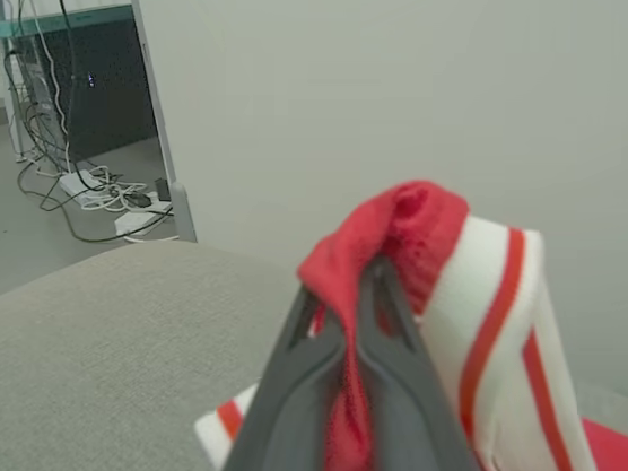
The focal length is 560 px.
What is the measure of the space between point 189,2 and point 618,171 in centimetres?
67.7

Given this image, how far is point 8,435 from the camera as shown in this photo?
0.344 m

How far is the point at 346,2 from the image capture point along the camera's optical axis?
664mm

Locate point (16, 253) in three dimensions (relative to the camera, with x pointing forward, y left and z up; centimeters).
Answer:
(149.4, 77.9, -4.6)

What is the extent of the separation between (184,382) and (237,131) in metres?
0.606

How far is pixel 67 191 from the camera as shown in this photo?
180.7cm

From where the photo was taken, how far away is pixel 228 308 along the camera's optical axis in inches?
18.04

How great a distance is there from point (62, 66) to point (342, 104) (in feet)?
5.241

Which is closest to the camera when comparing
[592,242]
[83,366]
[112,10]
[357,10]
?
[83,366]

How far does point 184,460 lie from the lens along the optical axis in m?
0.307

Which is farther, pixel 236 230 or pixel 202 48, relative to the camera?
pixel 236 230

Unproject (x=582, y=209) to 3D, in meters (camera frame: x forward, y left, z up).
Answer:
(0.552, -0.277, 0.028)

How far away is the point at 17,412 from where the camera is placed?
1.191 feet

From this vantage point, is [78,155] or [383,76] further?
[78,155]

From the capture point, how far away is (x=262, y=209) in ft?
3.103

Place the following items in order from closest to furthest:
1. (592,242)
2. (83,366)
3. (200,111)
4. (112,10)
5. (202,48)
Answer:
(83,366) → (592,242) → (202,48) → (200,111) → (112,10)

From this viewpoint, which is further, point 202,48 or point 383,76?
point 202,48

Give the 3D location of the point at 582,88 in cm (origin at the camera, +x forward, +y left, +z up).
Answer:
(50.9, -25.6, 14.1)

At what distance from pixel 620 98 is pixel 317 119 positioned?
0.400 metres

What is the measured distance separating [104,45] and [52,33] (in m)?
0.172

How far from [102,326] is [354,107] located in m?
0.420

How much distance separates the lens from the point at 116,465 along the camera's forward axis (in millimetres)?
311

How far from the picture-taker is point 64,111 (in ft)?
6.672
